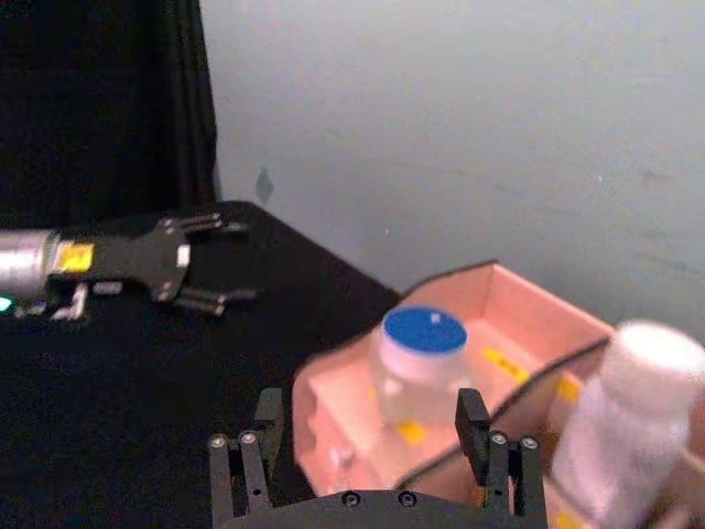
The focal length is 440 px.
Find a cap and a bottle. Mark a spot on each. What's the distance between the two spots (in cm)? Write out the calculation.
Cap: pixel (652, 369), depth ~ 17.2 cm
Bottle: pixel (622, 441), depth ~ 18.4 cm
Offset across the image ~ 3.4 cm
Depth offset = 18.4 - 17.2 = 1.2 cm
Straight-line distance = sqrt(offset across the image**2 + depth offset**2) = sqrt(3.4**2 + 1.2**2) = 3.6 cm
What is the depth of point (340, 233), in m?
0.662
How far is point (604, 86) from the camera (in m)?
0.326
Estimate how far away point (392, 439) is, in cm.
26.4
